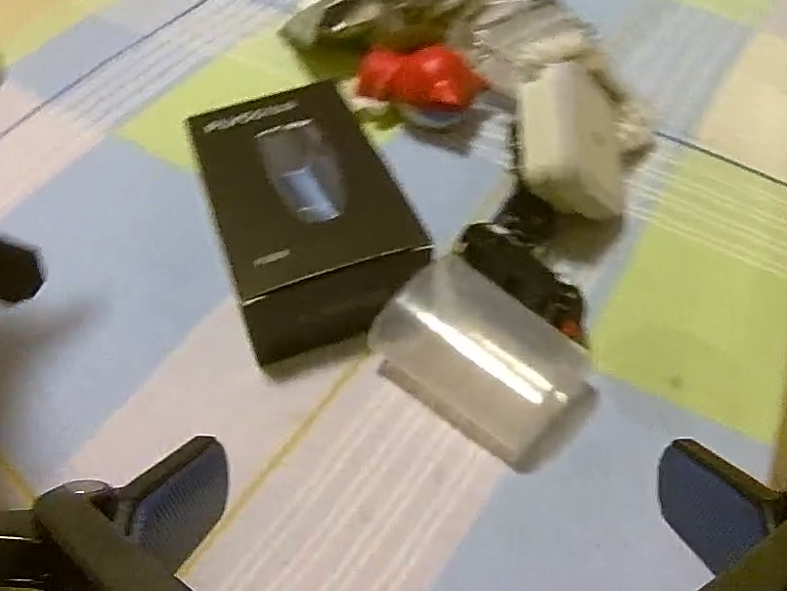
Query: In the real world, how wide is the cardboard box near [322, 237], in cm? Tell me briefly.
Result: A grasp on the cardboard box near [322, 237] requires a jaw opening of about 7.7 centimeters.
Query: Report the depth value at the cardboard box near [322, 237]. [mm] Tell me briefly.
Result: The range from the camera to the cardboard box near [322, 237] is 285 millimeters.
